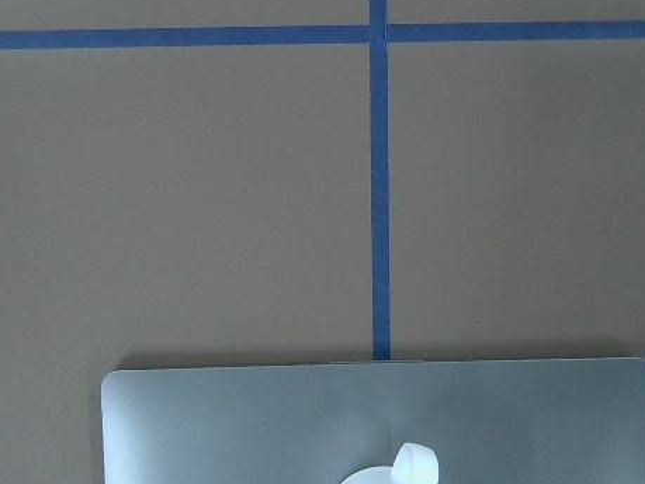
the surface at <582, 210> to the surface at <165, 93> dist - 242 mm
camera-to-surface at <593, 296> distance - 373 mm
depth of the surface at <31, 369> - 366 mm
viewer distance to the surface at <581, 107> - 365 mm
